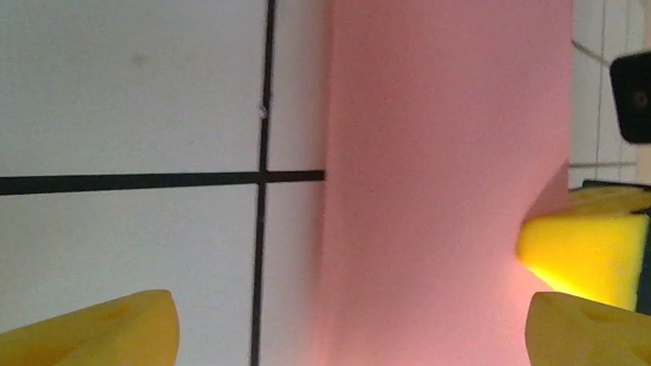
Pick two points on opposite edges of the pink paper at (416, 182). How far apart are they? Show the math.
Actual size ≈ 8.8 cm
Edge pixels: (327, 178), (565, 190)
Apparent size = √((565 - 327)² + (190 - 178)²) = 238 px
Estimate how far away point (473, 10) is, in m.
0.160
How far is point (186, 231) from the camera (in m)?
0.130
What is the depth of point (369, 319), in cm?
16.1
